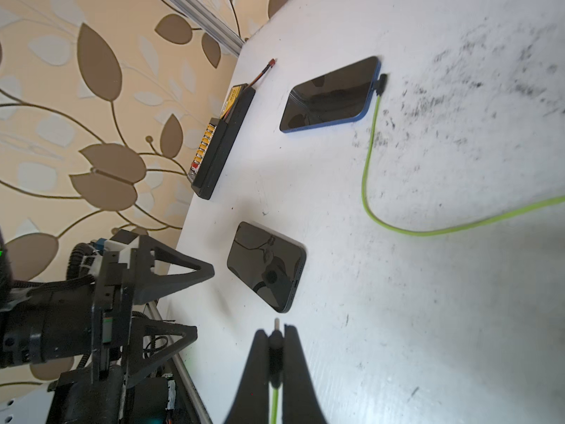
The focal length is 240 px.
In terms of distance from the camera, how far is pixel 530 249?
14.3cm

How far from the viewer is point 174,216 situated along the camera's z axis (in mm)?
669

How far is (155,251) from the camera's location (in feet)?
0.827

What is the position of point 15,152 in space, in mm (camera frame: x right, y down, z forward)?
(-544, -112, 449)

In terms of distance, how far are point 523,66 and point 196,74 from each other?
2.336 ft

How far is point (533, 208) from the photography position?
0.482 ft

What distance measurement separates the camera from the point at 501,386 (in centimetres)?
13.6

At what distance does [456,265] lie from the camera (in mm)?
165

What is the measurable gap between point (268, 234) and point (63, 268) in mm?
533

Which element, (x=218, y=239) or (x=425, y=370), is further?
(x=218, y=239)

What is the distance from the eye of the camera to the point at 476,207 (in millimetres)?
167

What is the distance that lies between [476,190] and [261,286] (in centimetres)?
22.4

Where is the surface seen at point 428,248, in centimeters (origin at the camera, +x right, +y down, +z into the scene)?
(10.6, 2.5, 18.0)

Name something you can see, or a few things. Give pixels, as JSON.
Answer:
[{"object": "plug", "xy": [275, 340]}]

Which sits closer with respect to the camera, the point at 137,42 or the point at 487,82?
the point at 487,82

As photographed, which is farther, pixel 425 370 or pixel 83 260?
pixel 83 260

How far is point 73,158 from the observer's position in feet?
1.672

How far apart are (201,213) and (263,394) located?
50.1cm
